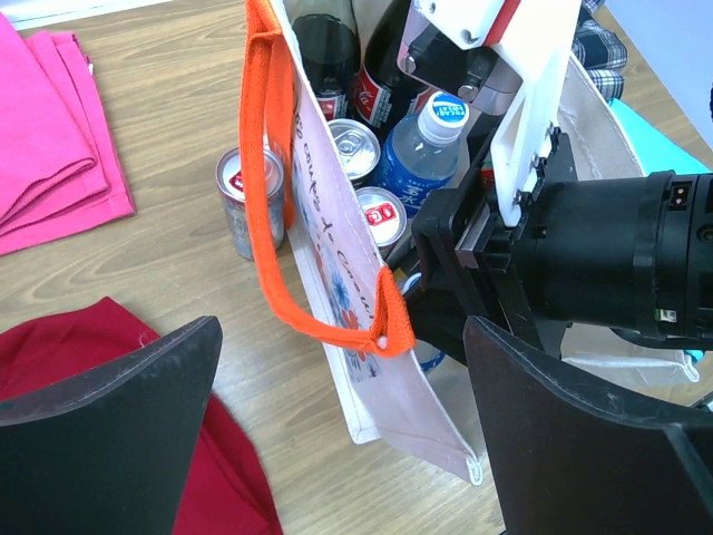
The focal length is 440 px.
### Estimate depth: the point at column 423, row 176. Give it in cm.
Close to 33.1 cm.

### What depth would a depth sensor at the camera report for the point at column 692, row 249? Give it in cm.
Estimated at 13.0 cm.

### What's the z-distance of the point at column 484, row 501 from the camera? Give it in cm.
About 42.1 cm.

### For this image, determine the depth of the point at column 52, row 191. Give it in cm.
Roughly 41.6 cm.

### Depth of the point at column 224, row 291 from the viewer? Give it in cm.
It's roughly 44.0 cm from the lens.

